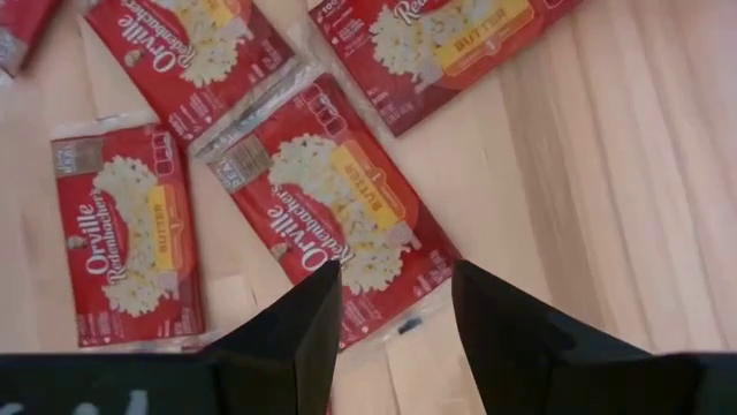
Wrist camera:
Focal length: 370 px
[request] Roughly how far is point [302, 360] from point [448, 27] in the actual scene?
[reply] roughly 22.7 centimeters
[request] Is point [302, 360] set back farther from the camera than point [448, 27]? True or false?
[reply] false
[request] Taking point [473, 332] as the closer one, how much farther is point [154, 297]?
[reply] roughly 17.4 centimeters
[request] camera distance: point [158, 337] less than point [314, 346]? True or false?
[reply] false
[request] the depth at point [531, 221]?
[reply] roughly 23.7 centimeters
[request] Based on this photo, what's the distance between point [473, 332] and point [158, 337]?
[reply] roughly 25.3 centimeters
